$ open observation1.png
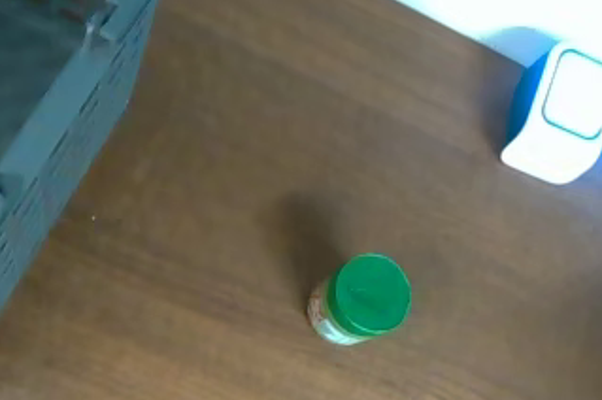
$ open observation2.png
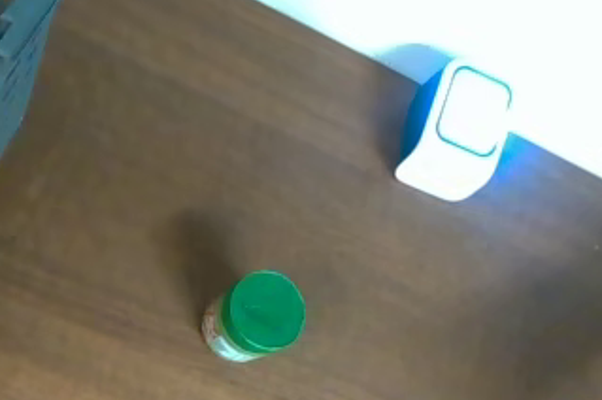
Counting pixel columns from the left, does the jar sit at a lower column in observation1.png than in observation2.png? No.
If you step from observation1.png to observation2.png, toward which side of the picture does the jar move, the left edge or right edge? Left edge.
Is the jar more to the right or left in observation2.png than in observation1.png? Left.
